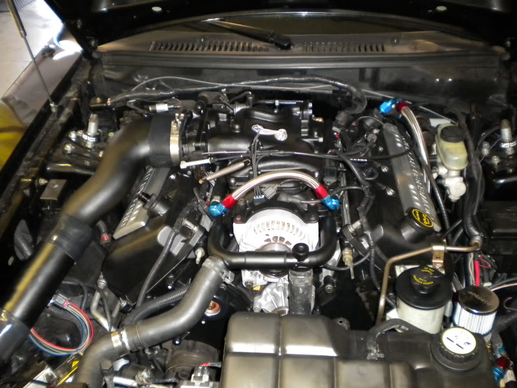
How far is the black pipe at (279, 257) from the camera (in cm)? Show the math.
Opposite edges: (207, 247), (337, 240)
Actual size ≈ 24.5 cm
Size in the image = sqrt((337 - 207)^2 + (247 - 240)^2) = 130 px
Focal length ≈ 520 px
Distance from the camera = focal length * actual size / size in the image = 520 * 24.5 / 130 = 98.0 cm
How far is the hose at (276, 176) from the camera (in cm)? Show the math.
Opposite edges: (208, 209), (339, 202)
Actual size ≈ 27.5 cm
Size in the image = sqrt((339 - 208)^2 + (209 - 202)^2) = 131 px
Distance from the camera = focal length * actual size / size in the image = 520 * 27.5 / 131 = 109.2 cm
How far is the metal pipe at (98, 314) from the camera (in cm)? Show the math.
Opposite edges: (98, 286), (108, 331)
Actual size ≈ 8.8 cm
Size in the image = sqrt((108 - 98)^2 + (331 - 286)^2) = 46 px
Distance from the camera = focal length * actual size / size in the image = 520 * 8.8 / 46 = 99.5 cm
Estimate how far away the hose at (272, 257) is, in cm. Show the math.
Opposite edges: (207, 247), (337, 240)
Actual size ≈ 24.5 cm
Size in the image = sqrt((337 - 207)^2 + (247 - 240)^2) = 130 px
Distance from the camera = focal length * actual size / size in the image = 520 * 24.5 / 130 = 98.0 cm
